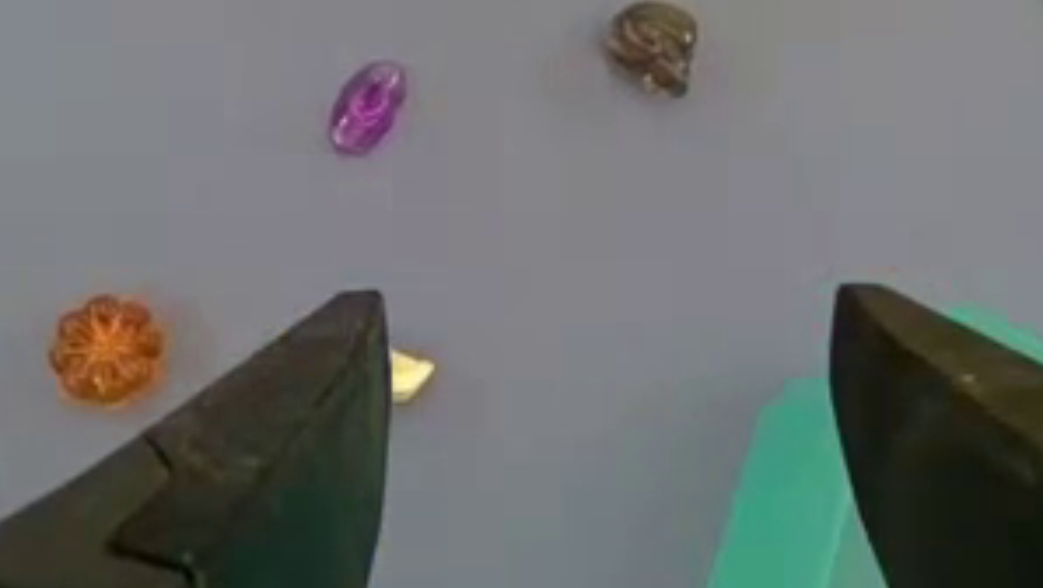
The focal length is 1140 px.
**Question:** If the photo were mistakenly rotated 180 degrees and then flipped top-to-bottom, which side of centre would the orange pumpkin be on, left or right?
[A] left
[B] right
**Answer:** B

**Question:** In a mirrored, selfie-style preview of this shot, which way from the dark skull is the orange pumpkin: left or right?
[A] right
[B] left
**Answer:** A

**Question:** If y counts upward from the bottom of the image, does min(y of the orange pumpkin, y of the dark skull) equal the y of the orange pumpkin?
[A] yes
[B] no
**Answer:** A

